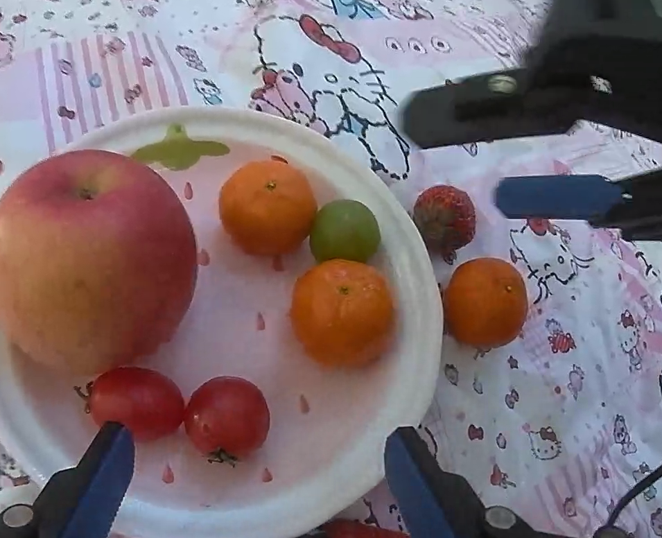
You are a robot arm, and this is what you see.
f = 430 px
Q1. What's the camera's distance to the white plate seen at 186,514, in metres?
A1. 0.123m

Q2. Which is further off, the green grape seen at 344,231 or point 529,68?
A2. the green grape seen at 344,231

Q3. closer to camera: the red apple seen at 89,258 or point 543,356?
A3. the red apple seen at 89,258

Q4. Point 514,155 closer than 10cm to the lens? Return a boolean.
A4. false

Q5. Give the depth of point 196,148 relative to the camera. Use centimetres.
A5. 20.4cm

